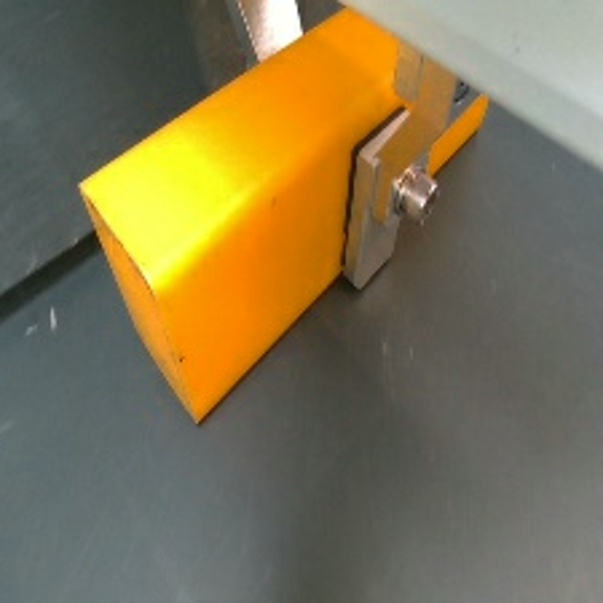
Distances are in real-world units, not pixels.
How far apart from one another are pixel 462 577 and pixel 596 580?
33 millimetres

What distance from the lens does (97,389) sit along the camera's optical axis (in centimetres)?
12.5

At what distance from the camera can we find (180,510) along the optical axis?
109 mm

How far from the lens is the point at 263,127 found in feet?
0.360

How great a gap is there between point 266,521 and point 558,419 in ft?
0.286

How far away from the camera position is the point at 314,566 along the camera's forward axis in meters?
0.104

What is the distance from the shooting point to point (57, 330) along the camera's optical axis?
0.134 metres

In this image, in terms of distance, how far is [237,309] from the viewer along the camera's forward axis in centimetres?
11.3

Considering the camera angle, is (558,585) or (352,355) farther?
(352,355)

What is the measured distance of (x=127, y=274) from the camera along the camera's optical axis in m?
0.104

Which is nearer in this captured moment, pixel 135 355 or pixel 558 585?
pixel 558 585

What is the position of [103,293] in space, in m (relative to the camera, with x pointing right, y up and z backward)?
(-0.067, 0.002, -0.141)

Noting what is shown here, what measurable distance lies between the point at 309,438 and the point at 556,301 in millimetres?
92

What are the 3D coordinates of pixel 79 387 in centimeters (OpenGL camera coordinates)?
(-6.7, -1.9, -12.5)

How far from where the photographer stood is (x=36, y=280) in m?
0.142

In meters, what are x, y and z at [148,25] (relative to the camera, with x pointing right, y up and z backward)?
(-0.055, 0.075, -0.149)

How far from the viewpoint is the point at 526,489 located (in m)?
0.113

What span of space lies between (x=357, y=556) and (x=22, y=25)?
15.4 centimetres

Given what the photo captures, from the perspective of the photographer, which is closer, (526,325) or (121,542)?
(121,542)

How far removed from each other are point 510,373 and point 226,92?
0.345ft

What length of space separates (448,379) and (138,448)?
9.2 cm
